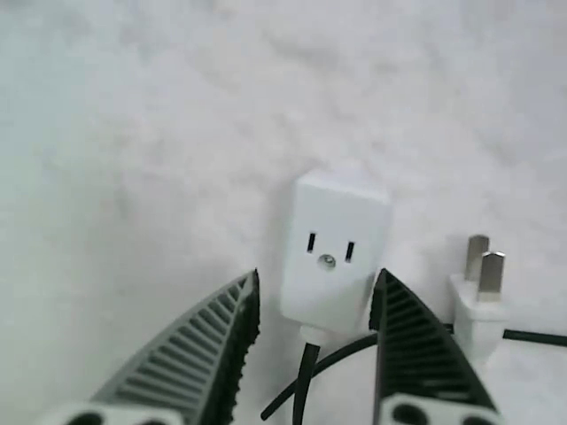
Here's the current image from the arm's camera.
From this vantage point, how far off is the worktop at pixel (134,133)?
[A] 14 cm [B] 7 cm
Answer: [A]
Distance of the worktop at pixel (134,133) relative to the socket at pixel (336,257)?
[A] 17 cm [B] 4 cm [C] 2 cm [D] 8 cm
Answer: [D]
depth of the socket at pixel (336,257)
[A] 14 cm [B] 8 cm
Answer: [A]
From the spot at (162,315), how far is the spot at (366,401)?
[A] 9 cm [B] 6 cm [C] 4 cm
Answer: [A]
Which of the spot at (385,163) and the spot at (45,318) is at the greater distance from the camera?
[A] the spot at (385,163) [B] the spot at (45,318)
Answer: [B]
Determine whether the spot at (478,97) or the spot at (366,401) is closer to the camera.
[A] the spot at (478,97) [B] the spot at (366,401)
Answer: [A]
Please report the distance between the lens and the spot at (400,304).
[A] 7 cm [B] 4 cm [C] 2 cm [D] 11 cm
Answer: [D]
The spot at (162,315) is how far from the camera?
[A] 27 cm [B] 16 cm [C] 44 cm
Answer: [B]
